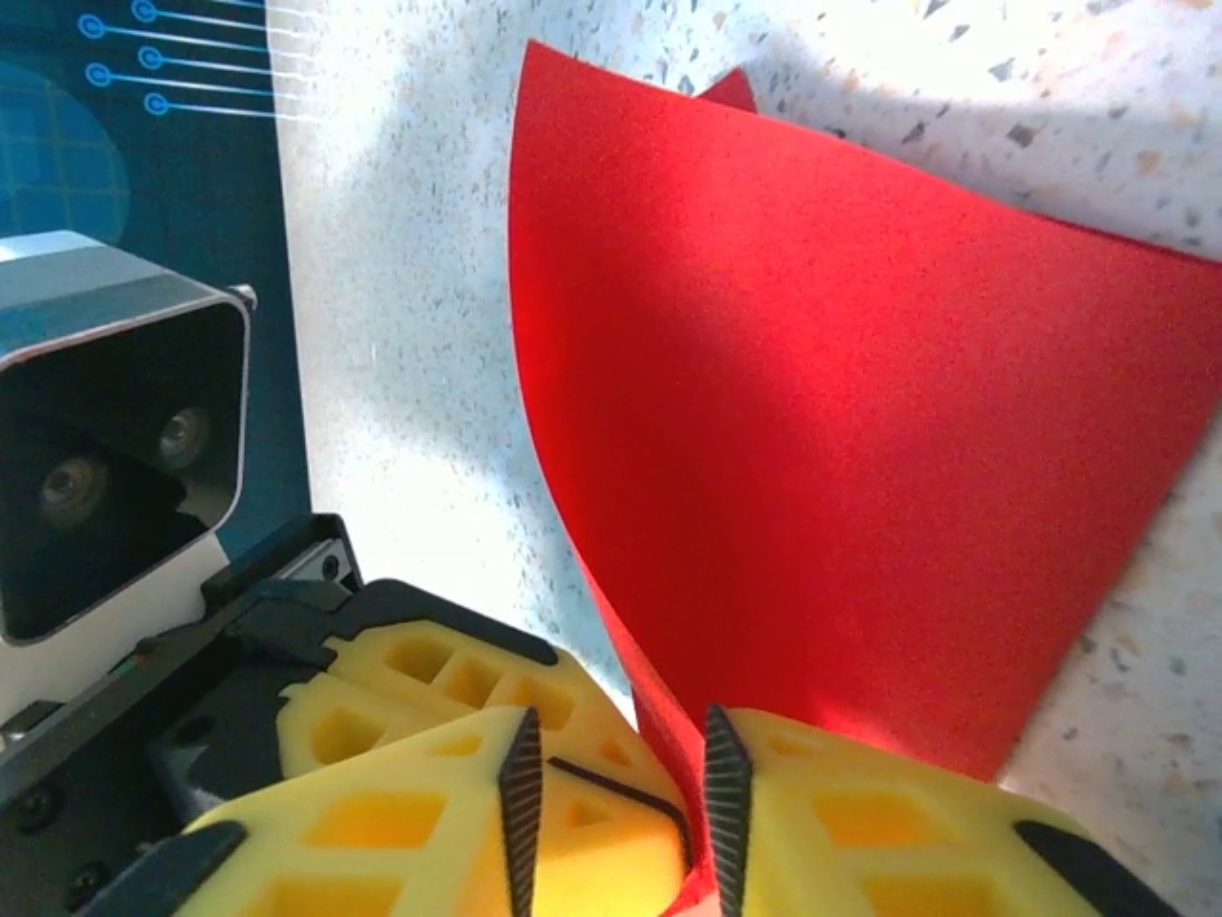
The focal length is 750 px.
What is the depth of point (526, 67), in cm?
16.4
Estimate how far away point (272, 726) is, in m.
0.111
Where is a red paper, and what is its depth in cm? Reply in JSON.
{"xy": [867, 419], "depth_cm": 9.5}
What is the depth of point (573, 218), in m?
0.149
